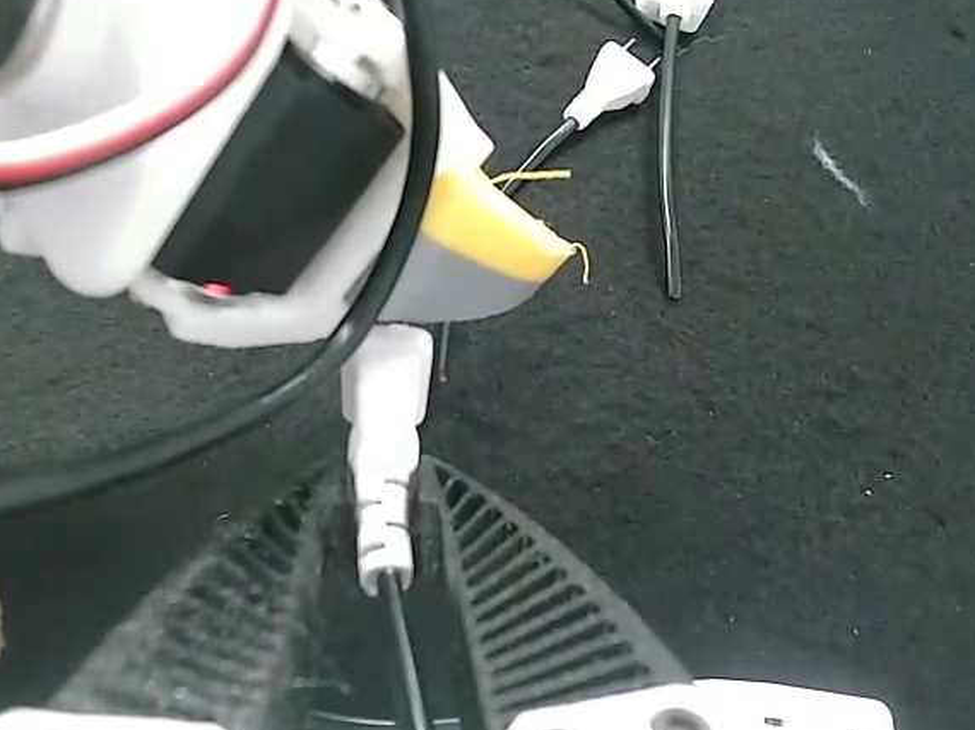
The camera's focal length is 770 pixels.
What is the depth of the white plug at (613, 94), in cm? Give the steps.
Real size ≈ 1.9 cm
Edge pixels: (586, 78), (630, 104)
Apparent size = √((630 − 586)² + (104 − 78)²) = 51 px
Depth = focal length × real size ÷ apparent size = 770 × 1.9 ÷ 51 = 28.7 cm
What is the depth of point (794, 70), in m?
0.33
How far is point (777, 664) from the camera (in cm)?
21.2
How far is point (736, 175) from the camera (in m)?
0.29
